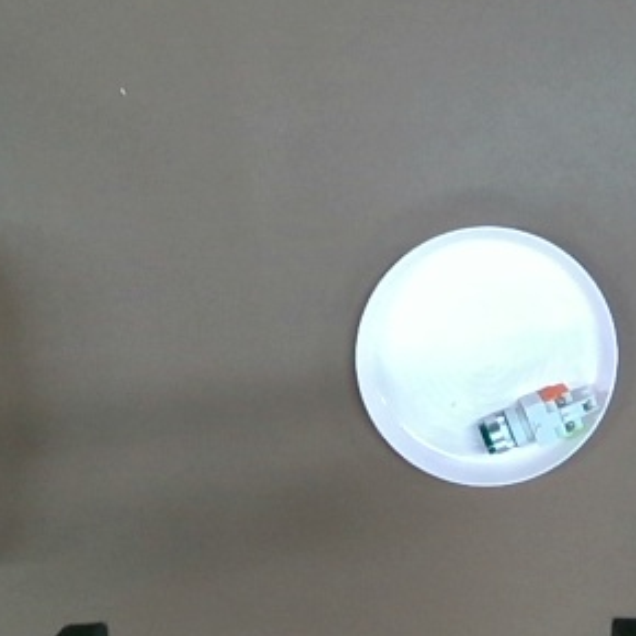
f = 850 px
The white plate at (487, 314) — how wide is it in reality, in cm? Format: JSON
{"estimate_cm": 18.5}
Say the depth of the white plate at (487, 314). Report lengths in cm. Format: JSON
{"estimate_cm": 60.7}
